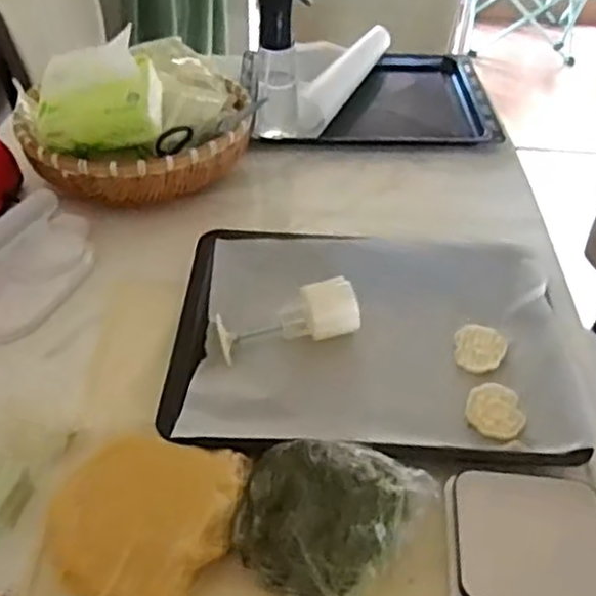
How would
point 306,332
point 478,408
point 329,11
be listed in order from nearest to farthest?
point 478,408
point 306,332
point 329,11

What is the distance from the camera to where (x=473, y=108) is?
114.4 centimetres

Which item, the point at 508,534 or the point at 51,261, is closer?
the point at 508,534

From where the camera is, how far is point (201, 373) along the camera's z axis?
2.385 ft

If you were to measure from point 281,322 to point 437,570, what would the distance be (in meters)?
0.293

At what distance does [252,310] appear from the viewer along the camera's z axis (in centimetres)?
79.9

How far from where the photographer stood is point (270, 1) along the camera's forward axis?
3.146ft

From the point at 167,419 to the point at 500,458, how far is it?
0.993 ft

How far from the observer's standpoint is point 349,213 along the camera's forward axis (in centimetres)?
100.6

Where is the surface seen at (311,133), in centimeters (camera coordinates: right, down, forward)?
(2.0, -24.4, 109.9)

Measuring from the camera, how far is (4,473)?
24.37 inches

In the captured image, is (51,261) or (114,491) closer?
(114,491)

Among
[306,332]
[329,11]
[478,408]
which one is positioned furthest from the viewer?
[329,11]

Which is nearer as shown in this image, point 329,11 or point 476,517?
point 476,517

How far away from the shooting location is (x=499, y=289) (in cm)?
82.9

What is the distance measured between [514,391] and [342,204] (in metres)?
0.394

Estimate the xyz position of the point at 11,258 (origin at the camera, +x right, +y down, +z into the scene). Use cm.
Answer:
(-32.1, -4.4, 83.1)

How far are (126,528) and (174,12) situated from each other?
5.153 ft

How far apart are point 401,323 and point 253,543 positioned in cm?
32.3

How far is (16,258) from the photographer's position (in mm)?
833

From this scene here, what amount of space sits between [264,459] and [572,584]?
0.834ft

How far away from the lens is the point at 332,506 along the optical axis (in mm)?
561

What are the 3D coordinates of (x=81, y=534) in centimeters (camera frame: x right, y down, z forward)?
(-16.9, 18.4, 57.7)
